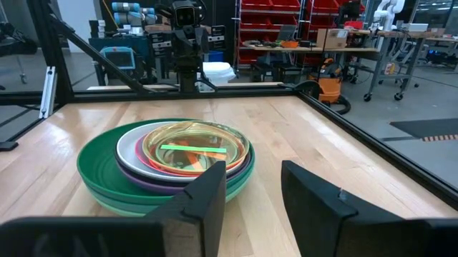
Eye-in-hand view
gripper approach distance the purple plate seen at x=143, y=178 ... 0.115 metres.
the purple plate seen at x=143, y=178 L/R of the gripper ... Left.
